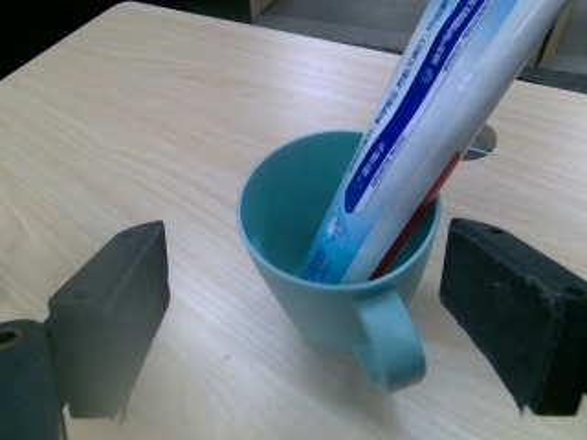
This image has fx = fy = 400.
(1) Compared with point [239, 206], is point [384, 411] closer to the camera? (Y/N)
Solution: N
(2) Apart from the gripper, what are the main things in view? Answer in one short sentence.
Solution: A teal mug with a blue and white tube-like package in it stands on a wooden table.
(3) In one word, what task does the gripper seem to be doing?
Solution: Grasping
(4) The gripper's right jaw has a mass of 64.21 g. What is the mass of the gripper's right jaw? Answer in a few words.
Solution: 64.21 g
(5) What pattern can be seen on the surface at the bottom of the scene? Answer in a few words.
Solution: Light wood grain
(6) From this vantage point, how far off is the teal mug at pixel [323, 303]? In mm, please. Roughly is fine. Just the number.
Solution: 160
